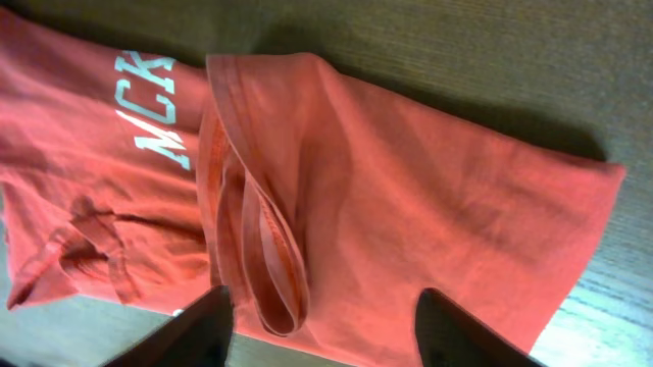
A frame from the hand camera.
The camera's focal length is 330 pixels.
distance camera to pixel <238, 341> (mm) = 276
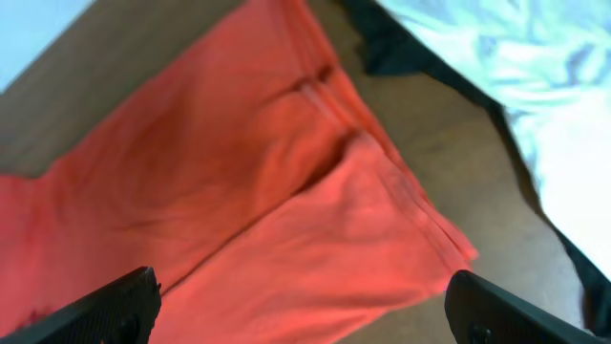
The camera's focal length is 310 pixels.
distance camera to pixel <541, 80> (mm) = 247
